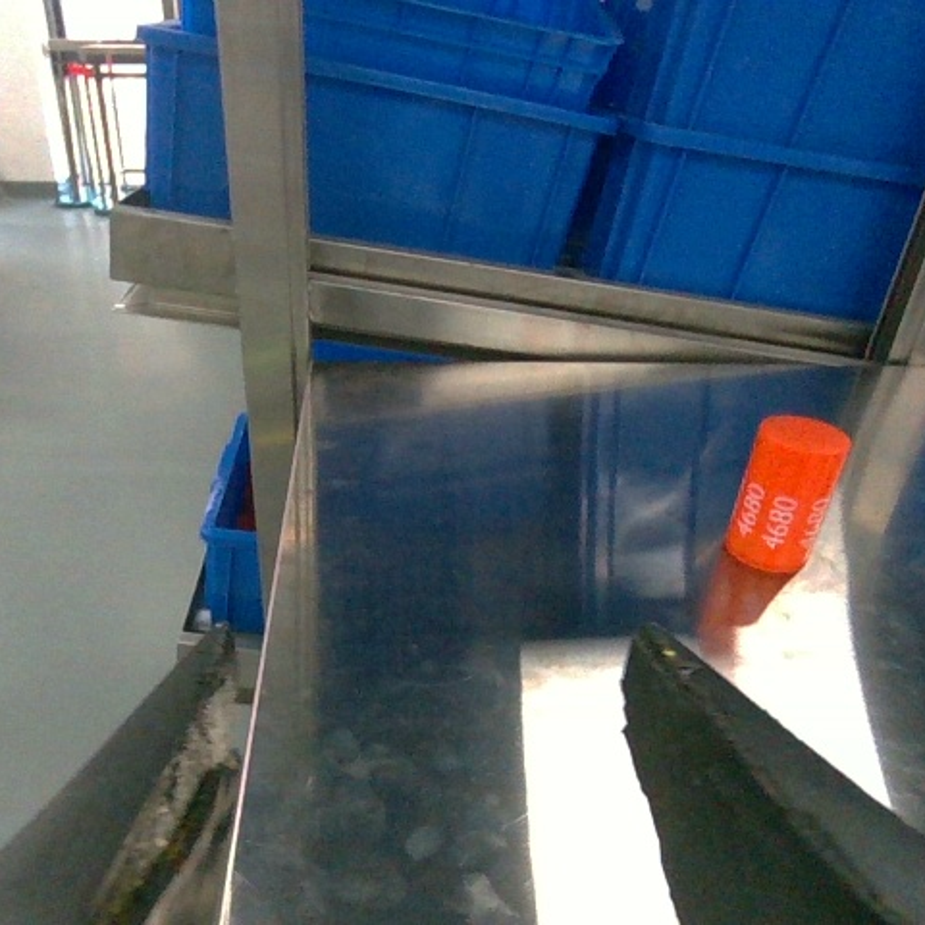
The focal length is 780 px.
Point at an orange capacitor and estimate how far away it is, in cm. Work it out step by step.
Location: (785, 496)
Endpoints: (759, 570), (811, 416)
Size in pixels = √((811 − 759)² + (570 − 416)²) = 163 px
Actual size ≈ 9.4 cm
Depth = focal length × actual size ÷ size in pixels = 780 × 9.4 ÷ 163 = 45.0 cm
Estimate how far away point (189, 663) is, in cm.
9.5
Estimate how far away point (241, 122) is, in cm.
63.2
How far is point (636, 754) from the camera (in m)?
0.098
